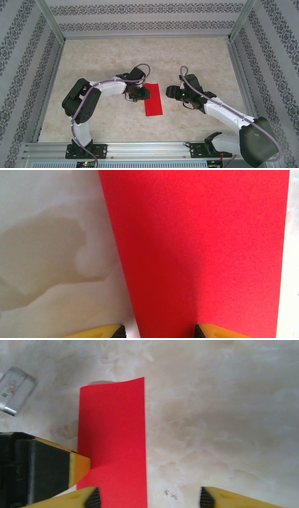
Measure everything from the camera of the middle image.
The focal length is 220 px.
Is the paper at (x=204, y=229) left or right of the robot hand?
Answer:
Confirmed: right.
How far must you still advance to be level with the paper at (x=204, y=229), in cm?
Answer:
1.8 centimetres from the fingertips.
